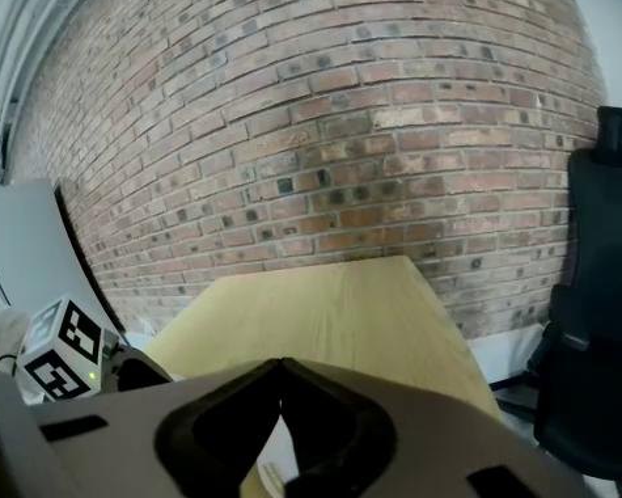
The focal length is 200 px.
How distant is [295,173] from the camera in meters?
0.510

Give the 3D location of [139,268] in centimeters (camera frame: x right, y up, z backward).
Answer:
(-79.6, -8.1, -71.1)

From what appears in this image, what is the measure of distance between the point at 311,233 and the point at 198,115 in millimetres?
490

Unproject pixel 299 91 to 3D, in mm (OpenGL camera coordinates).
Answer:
(-17, 399, -429)

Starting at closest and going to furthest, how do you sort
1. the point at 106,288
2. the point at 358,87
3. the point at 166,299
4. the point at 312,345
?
the point at 312,345, the point at 358,87, the point at 166,299, the point at 106,288

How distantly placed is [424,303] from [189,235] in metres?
0.712

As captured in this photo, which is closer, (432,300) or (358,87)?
(432,300)

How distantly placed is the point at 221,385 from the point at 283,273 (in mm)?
521

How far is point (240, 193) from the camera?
543mm

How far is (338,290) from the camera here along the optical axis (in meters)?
0.441

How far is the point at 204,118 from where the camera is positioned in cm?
46.7

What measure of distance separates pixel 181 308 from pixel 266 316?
2.091ft

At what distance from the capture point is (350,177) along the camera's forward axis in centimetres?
49.9

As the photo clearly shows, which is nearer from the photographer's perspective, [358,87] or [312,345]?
[312,345]

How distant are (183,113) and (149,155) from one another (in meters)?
0.203

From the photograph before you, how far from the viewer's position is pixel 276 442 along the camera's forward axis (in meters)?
0.152

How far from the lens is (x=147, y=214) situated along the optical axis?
0.602 metres

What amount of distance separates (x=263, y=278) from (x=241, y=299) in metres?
0.115

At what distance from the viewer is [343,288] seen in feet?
1.445

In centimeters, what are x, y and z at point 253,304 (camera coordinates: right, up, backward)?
(-13.5, -13.2, -44.1)

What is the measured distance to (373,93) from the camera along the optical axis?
0.415m

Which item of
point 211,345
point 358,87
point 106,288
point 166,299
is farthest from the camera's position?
point 106,288

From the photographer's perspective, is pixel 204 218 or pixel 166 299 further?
pixel 166 299
